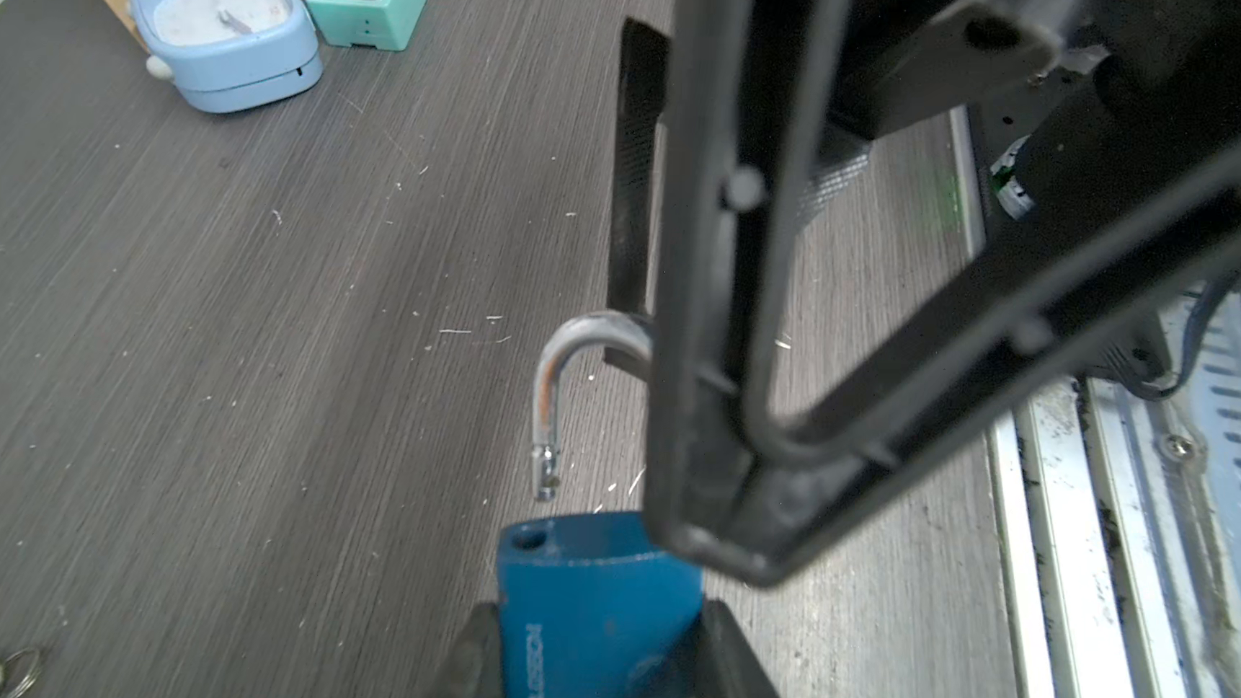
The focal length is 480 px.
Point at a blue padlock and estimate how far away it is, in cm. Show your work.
Position in the image: (599, 598)
Edges: (500, 626), (696, 618)
Size in pixels = √((696 - 500)² + (626 - 618)²) = 196 px
Physical size ≈ 3.5 cm
Depth = focal length · physical size / size in pixels = 480 · 3.5 / 196 = 8.6 cm
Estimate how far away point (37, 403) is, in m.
0.25
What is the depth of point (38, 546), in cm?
21.9
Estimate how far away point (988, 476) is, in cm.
22.4
